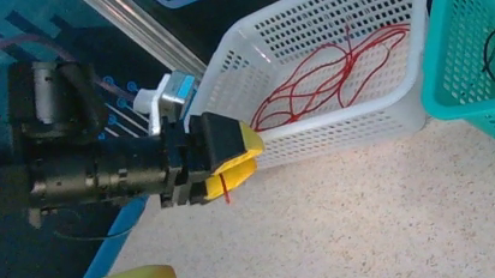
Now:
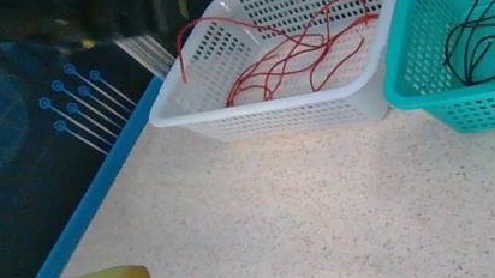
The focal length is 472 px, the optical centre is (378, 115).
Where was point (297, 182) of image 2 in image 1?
[334, 194]
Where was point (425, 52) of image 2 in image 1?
[464, 58]
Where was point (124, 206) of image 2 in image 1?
[161, 218]
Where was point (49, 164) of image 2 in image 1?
hidden
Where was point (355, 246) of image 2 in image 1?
[395, 262]
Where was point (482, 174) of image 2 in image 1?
out of view
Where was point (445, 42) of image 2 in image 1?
[483, 47]
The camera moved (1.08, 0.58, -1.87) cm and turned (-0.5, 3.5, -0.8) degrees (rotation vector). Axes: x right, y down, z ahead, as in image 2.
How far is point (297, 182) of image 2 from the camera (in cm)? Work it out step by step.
Match in image 1: (334, 194)
Lens distortion: small
With the camera's turn undone = (334, 194) rotated by (0.5, -3.5, 0.8) degrees = (304, 190)
Parallax in y = 190 − 182 = 8 px, too small to triangulate
Depth by eye ≈ 58.0 cm
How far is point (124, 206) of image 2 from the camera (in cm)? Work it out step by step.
Match in image 1: (161, 218)
Lens distortion: small
With the camera's turn undone = (161, 218) rotated by (0.5, -3.5, 0.8) degrees = (124, 213)
Parallax in y = 213 − 206 = 7 px, too small to triangulate
Depth by eye ≈ 71.8 cm
